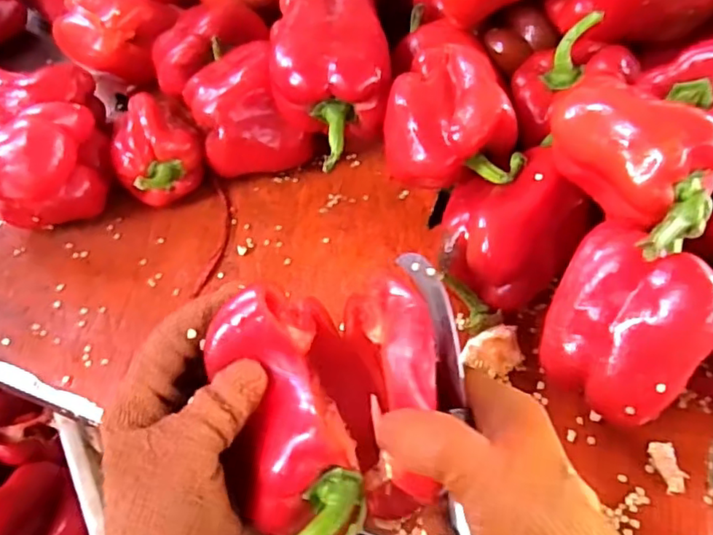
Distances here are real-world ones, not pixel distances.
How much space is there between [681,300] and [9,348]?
0.42m

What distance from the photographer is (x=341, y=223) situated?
17.76 inches

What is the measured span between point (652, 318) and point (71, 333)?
36.4cm

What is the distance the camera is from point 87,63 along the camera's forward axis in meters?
0.50

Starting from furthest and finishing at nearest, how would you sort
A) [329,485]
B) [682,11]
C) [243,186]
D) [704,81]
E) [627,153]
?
[243,186], [682,11], [704,81], [627,153], [329,485]

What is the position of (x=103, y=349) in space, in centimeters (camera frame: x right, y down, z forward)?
(-17.4, 5.6, 39.7)

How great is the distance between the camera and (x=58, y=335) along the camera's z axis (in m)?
0.40

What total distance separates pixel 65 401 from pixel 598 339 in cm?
33.1

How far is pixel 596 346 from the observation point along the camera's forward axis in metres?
0.31

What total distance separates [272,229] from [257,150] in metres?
0.06

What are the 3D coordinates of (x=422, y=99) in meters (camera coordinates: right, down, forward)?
(0.042, -0.107, 0.366)

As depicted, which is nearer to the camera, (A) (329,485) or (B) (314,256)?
(A) (329,485)

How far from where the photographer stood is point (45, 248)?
0.45m

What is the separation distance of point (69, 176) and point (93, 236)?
0.192 ft

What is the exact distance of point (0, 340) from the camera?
1.326ft

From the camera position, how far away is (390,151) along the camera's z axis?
1.275 ft

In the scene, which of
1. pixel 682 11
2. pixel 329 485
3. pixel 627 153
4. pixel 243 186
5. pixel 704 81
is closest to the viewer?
pixel 329 485

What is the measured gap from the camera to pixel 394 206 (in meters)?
0.46

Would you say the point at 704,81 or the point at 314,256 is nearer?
the point at 704,81

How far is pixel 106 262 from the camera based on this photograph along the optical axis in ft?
1.45

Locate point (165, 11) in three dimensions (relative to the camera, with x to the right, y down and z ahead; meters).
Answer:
(-0.182, -0.244, 0.538)

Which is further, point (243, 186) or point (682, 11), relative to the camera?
point (243, 186)

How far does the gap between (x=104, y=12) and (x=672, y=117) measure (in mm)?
452
